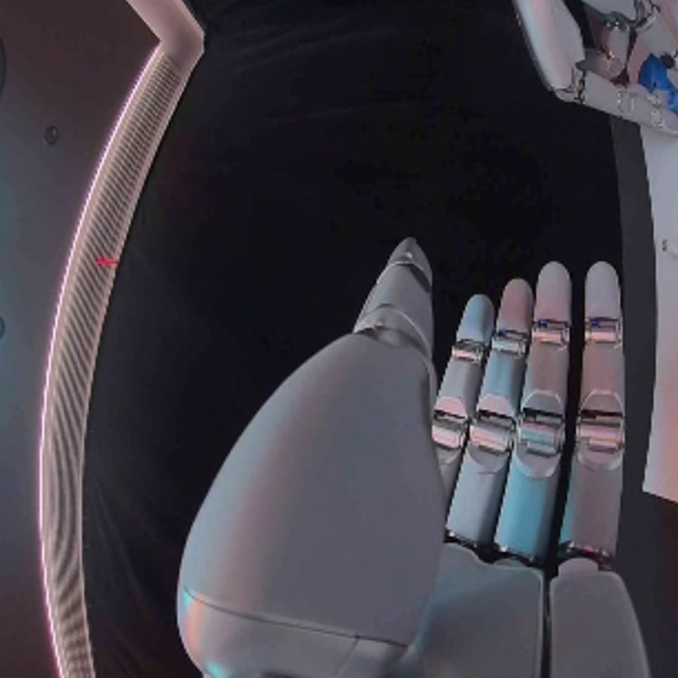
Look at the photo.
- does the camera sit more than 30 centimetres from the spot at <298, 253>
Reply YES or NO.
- YES
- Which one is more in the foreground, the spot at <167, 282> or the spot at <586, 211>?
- The spot at <586, 211>
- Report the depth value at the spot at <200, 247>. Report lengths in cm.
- 90.0 centimetres
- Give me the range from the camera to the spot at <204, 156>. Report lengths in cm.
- 100.3 centimetres
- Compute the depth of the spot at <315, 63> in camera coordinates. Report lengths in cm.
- 88.3 centimetres
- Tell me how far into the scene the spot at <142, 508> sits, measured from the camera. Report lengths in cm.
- 81.3 centimetres
